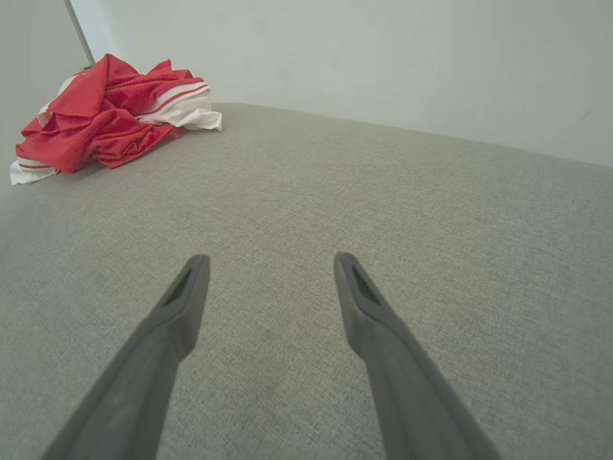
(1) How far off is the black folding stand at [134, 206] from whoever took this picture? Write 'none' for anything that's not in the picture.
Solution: none
